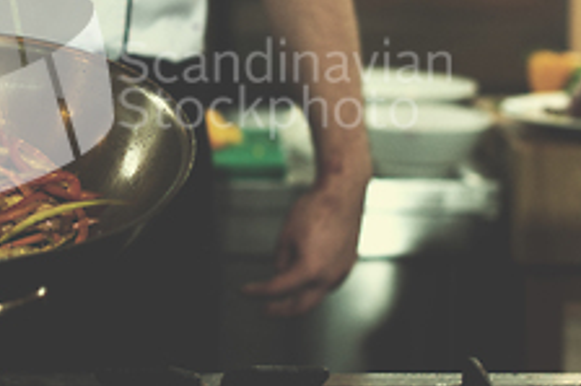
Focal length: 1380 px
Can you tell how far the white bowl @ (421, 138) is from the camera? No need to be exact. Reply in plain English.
Somewhere near 1.6 meters.
